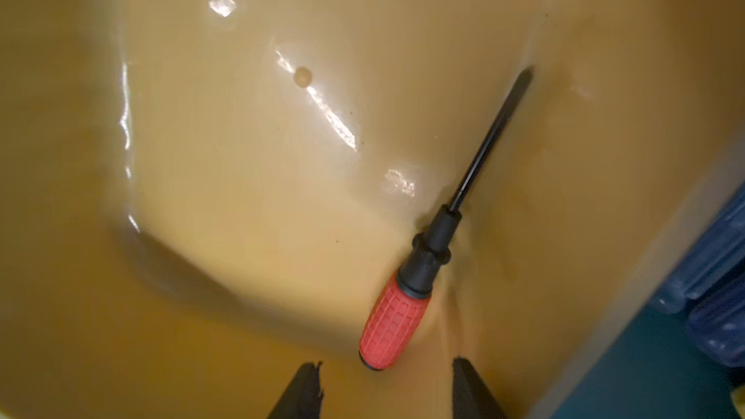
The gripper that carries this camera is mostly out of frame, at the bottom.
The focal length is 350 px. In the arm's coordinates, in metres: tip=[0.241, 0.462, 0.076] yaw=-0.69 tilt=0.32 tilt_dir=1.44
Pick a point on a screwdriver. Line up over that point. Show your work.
Screwdriver: at (395, 323)
Where the gripper would land: (397, 315)
Offset right in the image ≈ -0.001 m
Offset up in the image ≈ -0.003 m
Image right, in the arm's axes = (cos(yaw), sin(yaw)) = (cos(-0.69), sin(-0.69)) = (0.771, -0.637)
Image up, in the arm's axes = (-sin(yaw), cos(yaw)) = (0.637, 0.771)
Move = offset right · image right + offset up · image up = -0.001 · (0.771, -0.637) + (-0.003) · (0.637, 0.771) = (-0.003, -0.002) m
Target = tip + move = (0.241, 0.462) + (-0.003, -0.002) = (0.238, 0.460) m
Length of the move = √((-0.003)² + (-0.002)²) = 0.004 m
Lined up before the move (within 0.02 m)? 0.004 < 0.02, so yes
